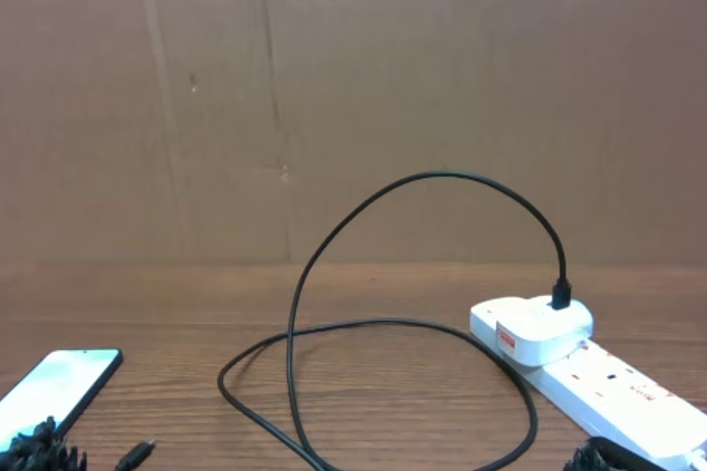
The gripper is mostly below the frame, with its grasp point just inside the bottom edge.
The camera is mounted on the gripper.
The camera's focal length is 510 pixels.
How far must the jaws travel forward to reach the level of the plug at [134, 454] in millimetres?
Approximately 198 millimetres.

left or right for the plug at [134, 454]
The plug at [134, 454]? left.

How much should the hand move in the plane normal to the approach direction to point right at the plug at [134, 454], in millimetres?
Move the gripper 143 millimetres to the left and 191 millimetres down.

